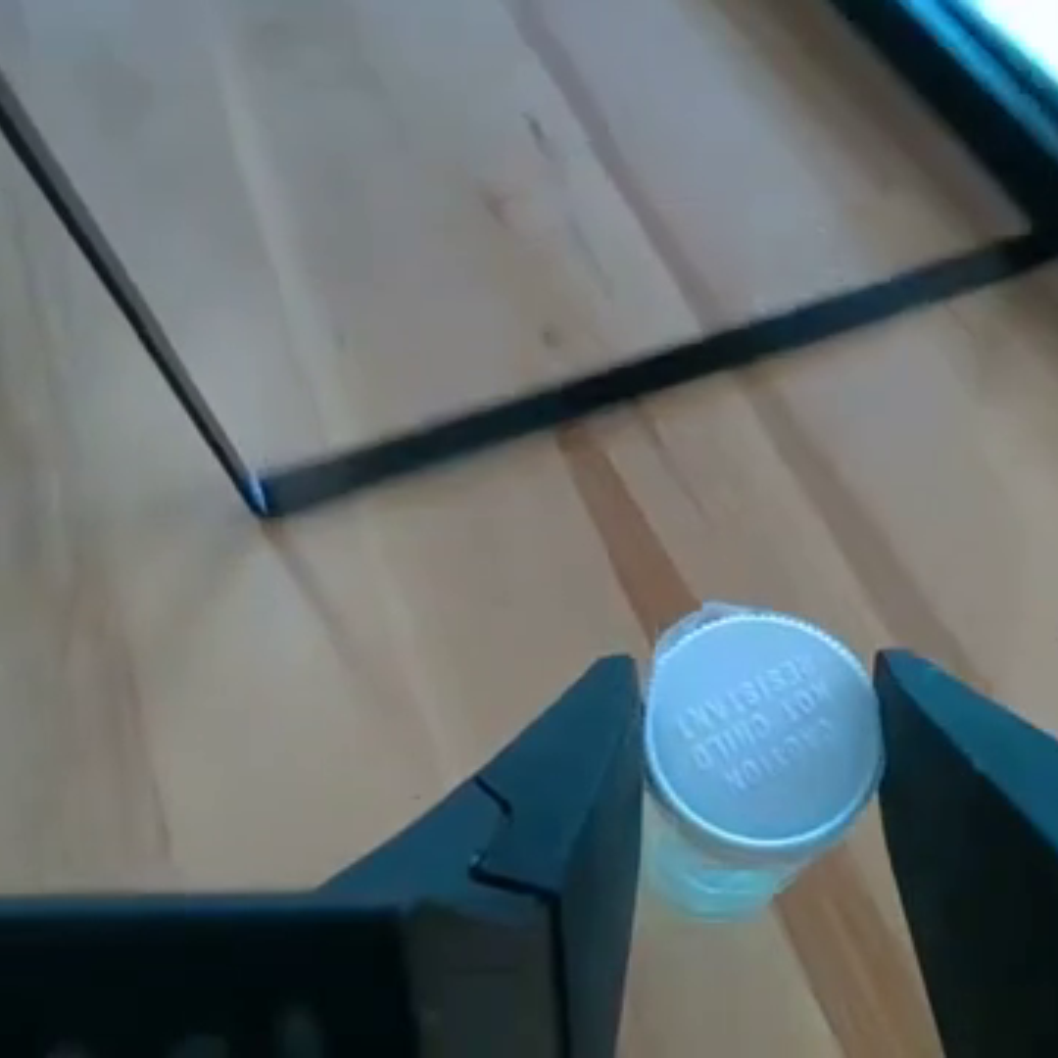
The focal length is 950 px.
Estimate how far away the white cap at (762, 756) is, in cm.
10.2
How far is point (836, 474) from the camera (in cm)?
20.5
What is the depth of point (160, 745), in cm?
16.8
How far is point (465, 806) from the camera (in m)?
0.069
